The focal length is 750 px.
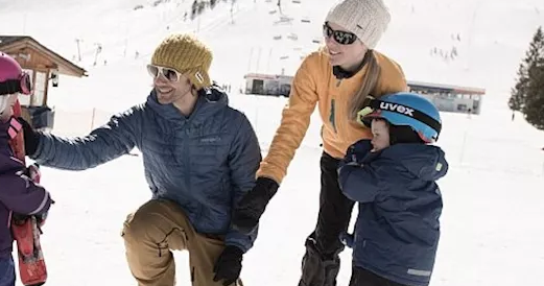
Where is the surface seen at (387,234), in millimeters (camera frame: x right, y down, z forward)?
(554, 448, 3866)

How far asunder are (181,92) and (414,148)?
120 cm

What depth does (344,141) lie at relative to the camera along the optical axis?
175 inches

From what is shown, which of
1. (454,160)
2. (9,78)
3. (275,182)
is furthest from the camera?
(454,160)

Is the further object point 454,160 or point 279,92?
point 279,92

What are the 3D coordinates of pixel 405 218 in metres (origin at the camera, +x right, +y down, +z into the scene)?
(0.64, 0.37, 3.86)

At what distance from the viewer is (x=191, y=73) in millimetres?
3879

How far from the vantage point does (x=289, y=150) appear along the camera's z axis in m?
4.18

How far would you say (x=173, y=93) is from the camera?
12.9ft

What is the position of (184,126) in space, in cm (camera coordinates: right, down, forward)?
(-47, -9, 395)

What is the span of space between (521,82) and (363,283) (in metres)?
56.8

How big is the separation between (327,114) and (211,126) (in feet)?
2.78

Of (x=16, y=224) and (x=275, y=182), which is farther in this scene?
(x=275, y=182)

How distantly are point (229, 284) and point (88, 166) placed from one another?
970 millimetres

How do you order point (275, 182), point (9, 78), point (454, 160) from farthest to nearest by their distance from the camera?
1. point (454, 160)
2. point (275, 182)
3. point (9, 78)

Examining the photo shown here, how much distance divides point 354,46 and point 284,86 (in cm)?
5508

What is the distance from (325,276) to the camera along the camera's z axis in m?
4.48

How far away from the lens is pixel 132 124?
4.05 m

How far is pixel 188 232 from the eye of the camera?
3.98 m

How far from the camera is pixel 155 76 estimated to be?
3884 millimetres

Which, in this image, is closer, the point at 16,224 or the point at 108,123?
the point at 16,224

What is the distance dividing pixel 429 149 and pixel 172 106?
1.31 metres

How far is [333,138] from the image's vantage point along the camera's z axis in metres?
4.51
